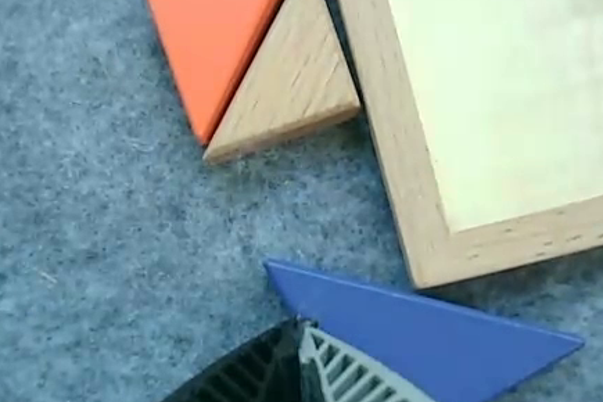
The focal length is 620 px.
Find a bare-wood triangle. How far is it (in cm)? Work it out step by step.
Location: (290, 71)
Opposite edges: (253, 57), (358, 112)
Size in pixels = √((358 − 253)² + (112 − 57)²) = 119 px
Actual size ≈ 2.4 cm
Distance = focal length × actual size ÷ size in pixels = 620 × 2.4 ÷ 119 = 12.5 cm
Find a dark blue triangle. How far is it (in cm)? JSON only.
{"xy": [437, 343], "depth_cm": 12.1}
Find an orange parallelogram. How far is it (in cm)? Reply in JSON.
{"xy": [219, 10], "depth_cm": 12.9}
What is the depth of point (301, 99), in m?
0.127
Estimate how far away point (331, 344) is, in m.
0.115
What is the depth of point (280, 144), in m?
0.135
